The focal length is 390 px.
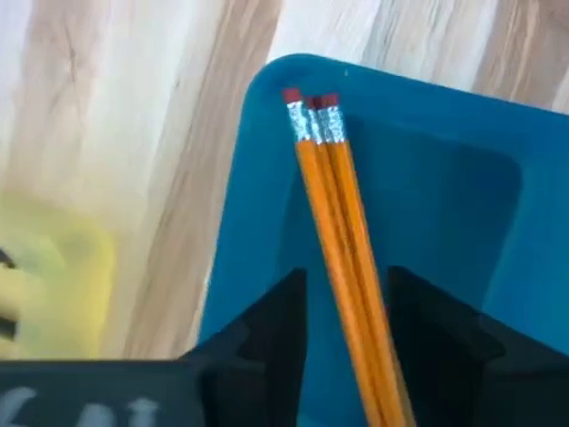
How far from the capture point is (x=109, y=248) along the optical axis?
0.22m

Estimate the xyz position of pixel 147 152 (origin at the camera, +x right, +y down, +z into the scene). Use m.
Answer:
(-0.071, -0.032, 0.206)

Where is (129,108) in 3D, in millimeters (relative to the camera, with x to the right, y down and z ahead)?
(-80, -54, 205)

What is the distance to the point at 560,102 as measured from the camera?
0.16 metres

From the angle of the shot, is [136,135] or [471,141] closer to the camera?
[471,141]

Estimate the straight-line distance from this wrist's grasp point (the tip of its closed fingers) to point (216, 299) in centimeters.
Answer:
5.2

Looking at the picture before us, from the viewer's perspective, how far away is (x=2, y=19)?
212mm

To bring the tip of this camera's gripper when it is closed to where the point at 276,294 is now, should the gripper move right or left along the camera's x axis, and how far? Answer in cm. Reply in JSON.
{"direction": "left", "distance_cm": 1.9}

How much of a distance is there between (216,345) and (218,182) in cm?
14.4

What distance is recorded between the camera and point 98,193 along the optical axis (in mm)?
216

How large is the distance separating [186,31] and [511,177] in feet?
0.56

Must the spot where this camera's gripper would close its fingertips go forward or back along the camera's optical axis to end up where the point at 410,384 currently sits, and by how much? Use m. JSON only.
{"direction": "back", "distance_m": 0.023}

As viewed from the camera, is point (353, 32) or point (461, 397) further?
point (353, 32)

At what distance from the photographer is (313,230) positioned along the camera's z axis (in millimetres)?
190

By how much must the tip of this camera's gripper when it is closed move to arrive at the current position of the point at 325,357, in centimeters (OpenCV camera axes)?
(0.4, 5.5, 9.0)

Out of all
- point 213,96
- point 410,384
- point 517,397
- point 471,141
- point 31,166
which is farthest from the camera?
point 31,166

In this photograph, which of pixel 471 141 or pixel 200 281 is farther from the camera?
pixel 200 281

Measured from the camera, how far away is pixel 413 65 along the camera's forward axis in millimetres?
172

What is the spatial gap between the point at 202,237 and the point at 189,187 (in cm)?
2.7

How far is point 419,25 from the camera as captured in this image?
0.17 m

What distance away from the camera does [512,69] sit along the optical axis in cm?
16.3

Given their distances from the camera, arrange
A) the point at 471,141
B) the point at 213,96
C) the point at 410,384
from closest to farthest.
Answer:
1. the point at 410,384
2. the point at 471,141
3. the point at 213,96

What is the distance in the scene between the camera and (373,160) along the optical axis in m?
0.18

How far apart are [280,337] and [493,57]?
162 mm

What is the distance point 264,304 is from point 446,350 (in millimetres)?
36

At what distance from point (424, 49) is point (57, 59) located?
18.7 cm

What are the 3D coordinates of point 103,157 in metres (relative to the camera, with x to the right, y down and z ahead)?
(-0.097, -0.030, 0.212)
